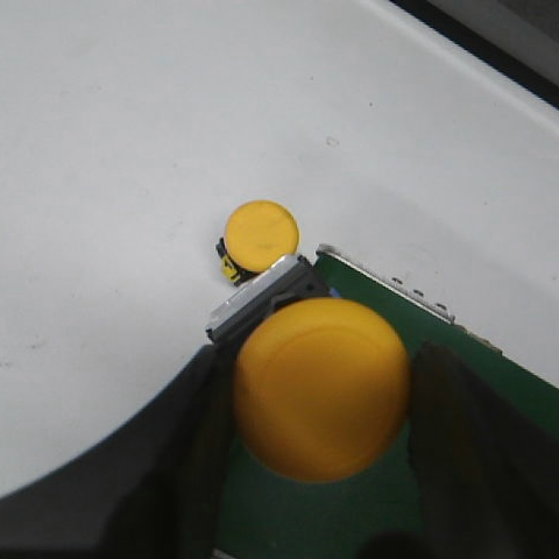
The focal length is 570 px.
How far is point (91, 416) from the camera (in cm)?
32.7
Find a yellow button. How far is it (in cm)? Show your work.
Position in the image: (324, 373)
Opposite edges: (322, 298), (322, 481)
Span in the image = 481 - 298 = 183 px
Physical span ≈ 3.8 cm
Depth = focal length · physical span / span in the image = 570 · 3.8 / 183 = 11.8 cm
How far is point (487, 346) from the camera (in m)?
0.306
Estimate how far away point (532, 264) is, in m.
0.397
